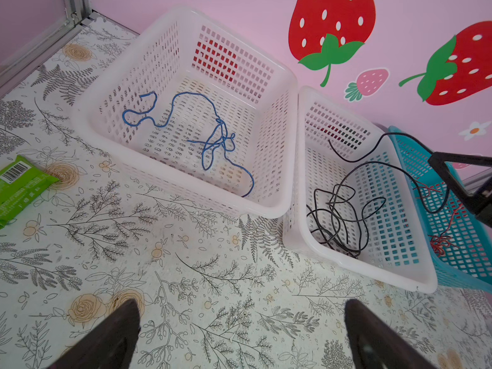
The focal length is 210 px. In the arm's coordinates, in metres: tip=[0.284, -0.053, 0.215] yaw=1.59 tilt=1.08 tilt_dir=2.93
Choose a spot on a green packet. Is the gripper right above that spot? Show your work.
Green packet: at (17, 185)
Going straight down, the gripper lands at: (172, 327)
Offset right in the image ≈ -0.198 m
Offset up in the image ≈ 0.130 m
Image right, in the arm's axes = (cos(yaw), sin(yaw)) = (cos(1.59), sin(1.59)) = (-0.019, 1.000)
Image up, in the arm's axes = (-sin(yaw), cos(yaw)) = (-1.000, -0.019)
Move = offset right · image right + offset up · image up = -0.198 · (-0.019, 1.000) + 0.130 · (-1.000, -0.019) = (-0.126, -0.200) m
New position = tip + move = (0.284, -0.053) + (-0.126, -0.200) = (0.158, -0.253) m
Distance to move = √((-0.126)² + (-0.200)²) = 0.236 m
Lined up (within 0.02 m)? 0.236 ≥ 0.02, so no
